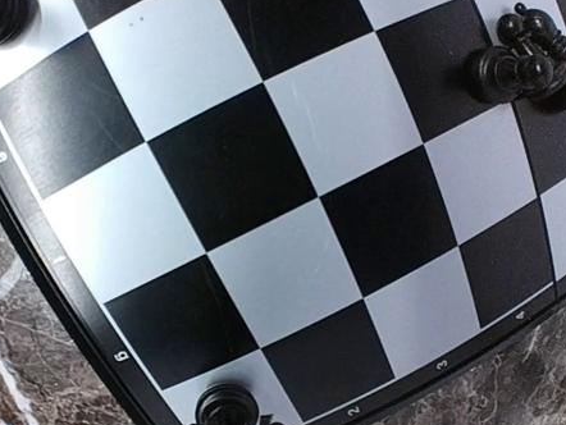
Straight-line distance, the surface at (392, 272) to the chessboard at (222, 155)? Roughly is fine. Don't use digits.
two inches
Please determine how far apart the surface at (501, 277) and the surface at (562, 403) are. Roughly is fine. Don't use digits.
four inches
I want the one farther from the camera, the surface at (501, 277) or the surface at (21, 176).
the surface at (501, 277)
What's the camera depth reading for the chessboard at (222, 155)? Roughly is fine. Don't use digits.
four inches
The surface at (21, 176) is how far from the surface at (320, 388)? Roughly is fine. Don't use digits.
four inches
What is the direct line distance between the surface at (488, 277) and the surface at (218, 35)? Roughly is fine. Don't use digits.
four inches
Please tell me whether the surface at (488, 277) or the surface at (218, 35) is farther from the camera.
the surface at (488, 277)
